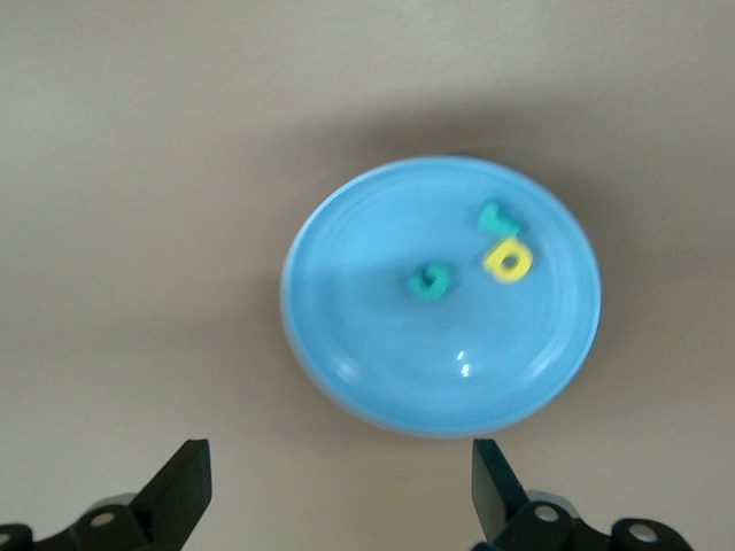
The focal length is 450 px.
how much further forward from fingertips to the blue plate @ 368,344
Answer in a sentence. The approach-axis offset between the TCP and the blue plate @ 368,344 is 0.153 m.
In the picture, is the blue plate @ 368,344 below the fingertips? No.
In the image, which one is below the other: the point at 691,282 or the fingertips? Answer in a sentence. In the image, the fingertips are below the point at 691,282.
